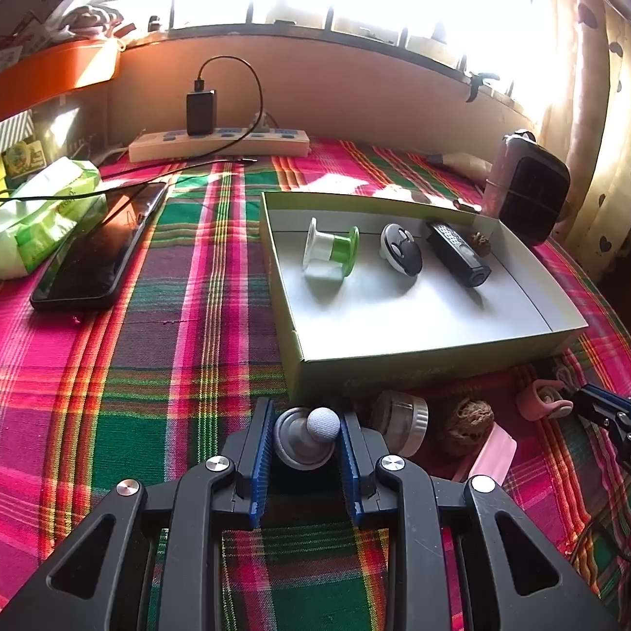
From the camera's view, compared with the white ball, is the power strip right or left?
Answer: left
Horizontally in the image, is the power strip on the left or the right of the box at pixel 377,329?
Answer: left
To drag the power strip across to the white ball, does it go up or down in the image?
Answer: down
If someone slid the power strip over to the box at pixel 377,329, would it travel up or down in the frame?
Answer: down
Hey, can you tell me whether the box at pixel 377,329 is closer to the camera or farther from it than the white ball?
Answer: farther
